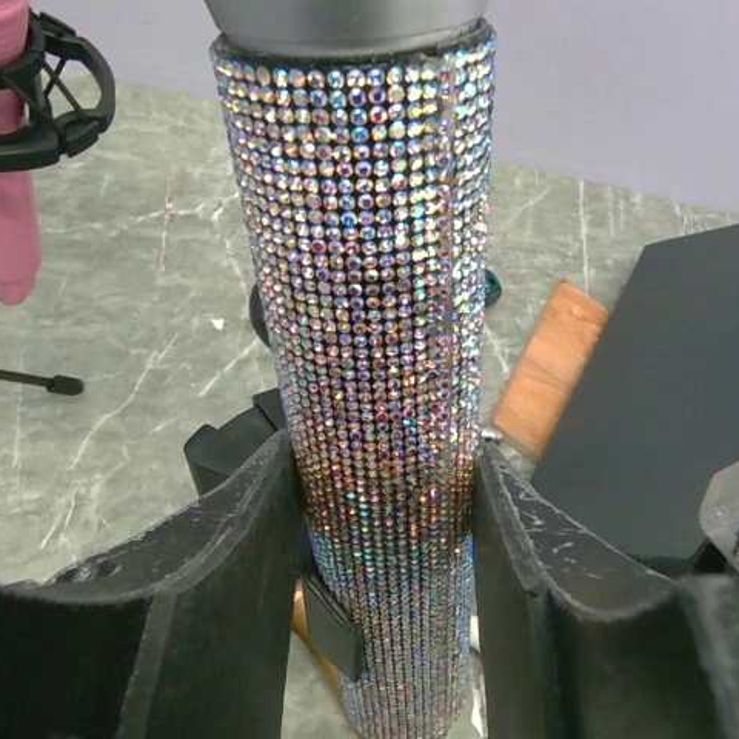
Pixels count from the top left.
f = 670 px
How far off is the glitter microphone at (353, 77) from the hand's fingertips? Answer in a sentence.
Measured from the fingertips, the glitter microphone at (353, 77) is 0.09 meters away.

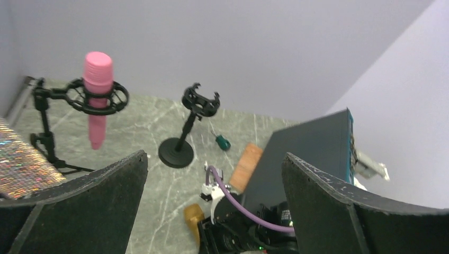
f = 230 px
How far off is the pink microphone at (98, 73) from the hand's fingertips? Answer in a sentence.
Measured from the fingertips, the pink microphone at (98, 73) is 0.30 meters away.

